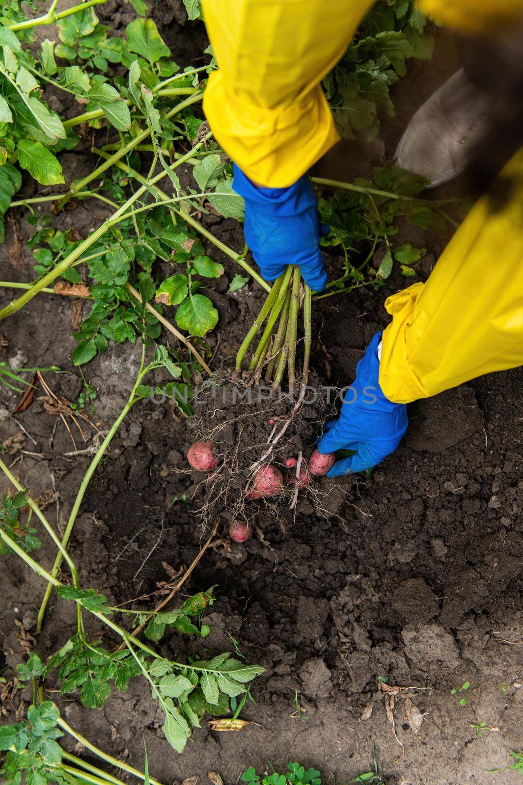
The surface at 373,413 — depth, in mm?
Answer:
Roughly 764 millimetres from the viewpoint.
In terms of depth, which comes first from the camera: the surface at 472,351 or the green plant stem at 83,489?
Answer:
It's the surface at 472,351.
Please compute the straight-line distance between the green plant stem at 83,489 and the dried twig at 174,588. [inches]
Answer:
Somewhere around 6.5 inches.
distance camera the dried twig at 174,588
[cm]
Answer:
Its depth is about 84.3 centimetres.
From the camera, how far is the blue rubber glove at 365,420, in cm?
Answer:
It's 76.5 centimetres away.
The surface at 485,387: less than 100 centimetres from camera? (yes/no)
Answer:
Yes
